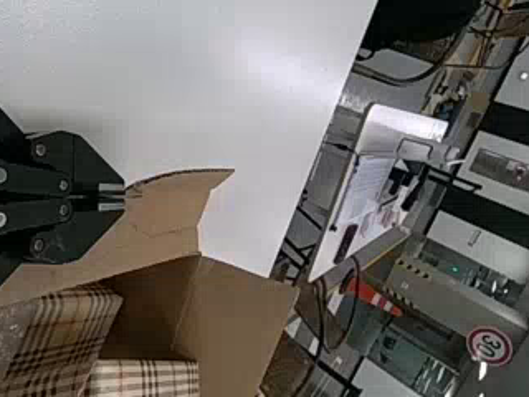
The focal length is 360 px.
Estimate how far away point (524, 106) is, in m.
7.862
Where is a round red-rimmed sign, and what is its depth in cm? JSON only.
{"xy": [490, 348], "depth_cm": 409.5}
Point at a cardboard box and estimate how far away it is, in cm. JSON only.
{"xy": [205, 313], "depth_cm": 25.8}
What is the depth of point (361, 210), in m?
1.256
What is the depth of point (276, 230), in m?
0.557
